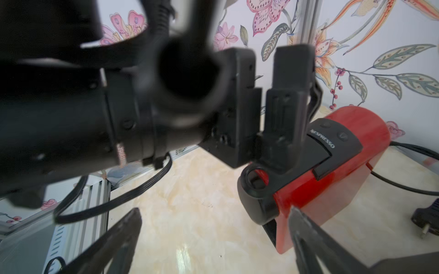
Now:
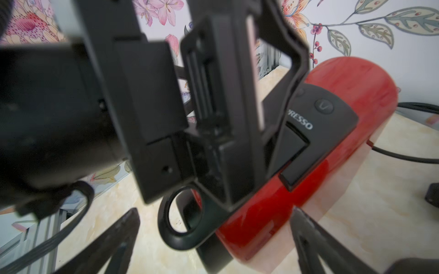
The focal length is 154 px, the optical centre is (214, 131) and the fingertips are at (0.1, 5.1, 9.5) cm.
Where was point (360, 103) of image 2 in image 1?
[365, 138]
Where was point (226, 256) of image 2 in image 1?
[276, 210]
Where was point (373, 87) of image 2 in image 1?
[374, 130]
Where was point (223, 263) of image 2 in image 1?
[273, 214]
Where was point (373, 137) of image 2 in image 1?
[372, 162]
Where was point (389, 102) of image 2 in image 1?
[385, 141]
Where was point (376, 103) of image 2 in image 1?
[376, 140]
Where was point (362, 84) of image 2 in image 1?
[368, 127]
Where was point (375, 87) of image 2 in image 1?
[376, 130]
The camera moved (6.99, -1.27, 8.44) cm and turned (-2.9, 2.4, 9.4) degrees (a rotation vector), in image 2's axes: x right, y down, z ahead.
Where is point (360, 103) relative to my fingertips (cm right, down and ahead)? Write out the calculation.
Same point in image 1: (365, 138)
Lens distortion: small
Corrected for the turn = (365, 138) rotated by (2.9, -2.4, -9.4) degrees = (352, 107)
Disparity in x = 352 − 360 = -8 px, too small to triangulate
Estimated depth ≈ 11.0 cm
Right of the camera = (x − centre x) × depth ÷ focal length = (360 − 214) × 11.0 ÷ 154 = 10.4 cm
Down from the camera = (y − centre y) × depth ÷ focal length = (103 − 131) × 11.0 ÷ 154 = -2.0 cm
Offset = (right, down, depth) − fingertips = (10.4, -2.0, 11.0) − (0.1, 5.1, 9.5) = (10.3, -7.1, 1.5) cm
Would closing now pinch that exact spot? no
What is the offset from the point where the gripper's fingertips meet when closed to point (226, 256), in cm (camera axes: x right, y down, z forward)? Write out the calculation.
Same point in image 1: (276, 210)
Lens distortion: small
Corrected for the turn = (276, 210) rotated by (2.9, -2.4, -9.4) degrees = (278, 189)
Disparity in y = 189 − 256 = -67 px
Pixels from centre = 189 − 131 = 58 px
Depth = (focal length × move down − pixels from centre × move ahead) ÷ disparity = (154 × (-1.27) − 58 × 8.44) ÷ (-67) = (-195.58 − 489.52) ÷ (-67) = -685.1 ÷ (-67) = 10.2 cm
Right of the camera ≈ 0.8 cm
Down from the camera ≈ 7.8 cm
Offset = (right, down, depth) − fingertips = (0.8, 7.8, 10.2) − (0.1, 5.1, 9.5) = (0.7, 2.7, 0.7) cm
Would closing now pinch that exact spot? no
